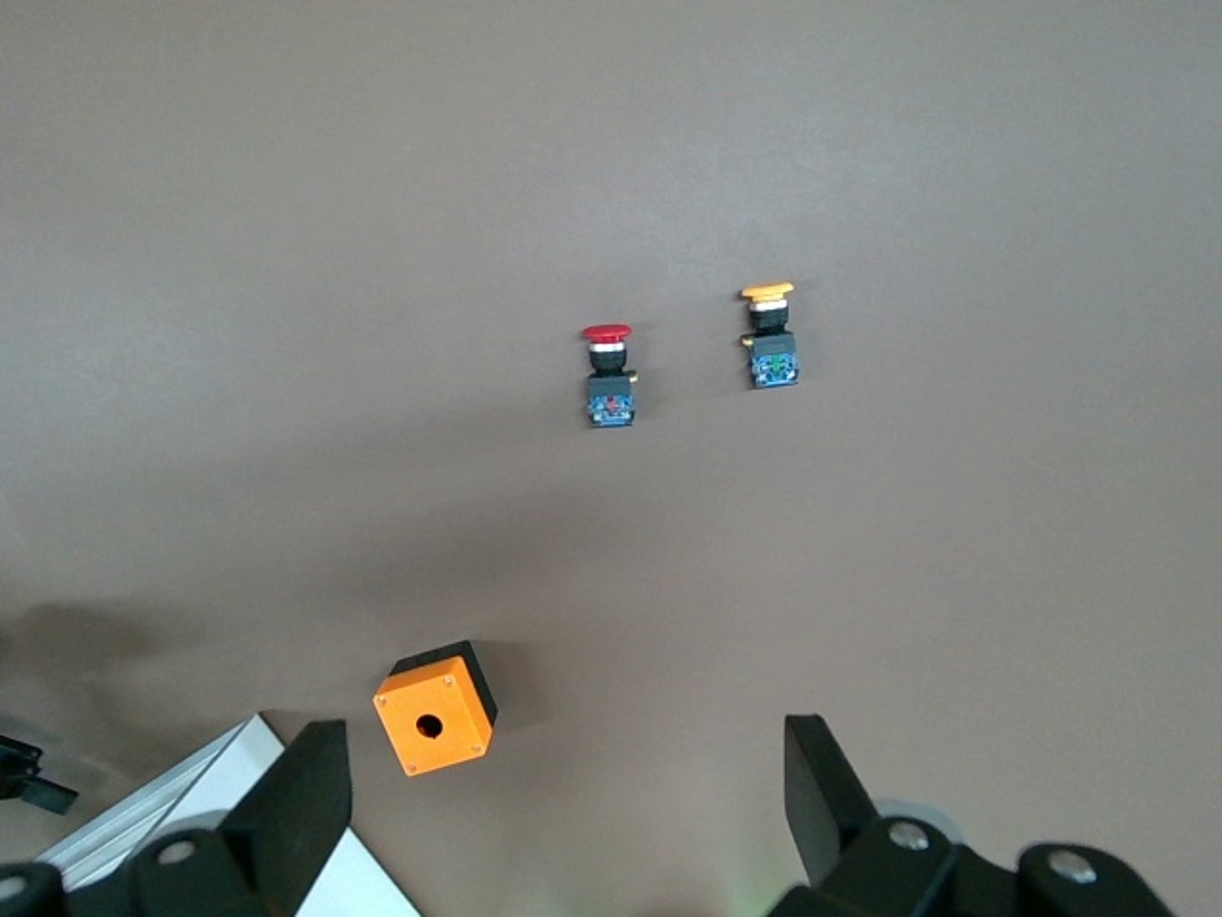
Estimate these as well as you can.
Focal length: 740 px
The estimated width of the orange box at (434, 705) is 89 millimetres.
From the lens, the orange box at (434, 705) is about 596 millimetres away.
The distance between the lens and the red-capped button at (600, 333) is 568 millimetres.
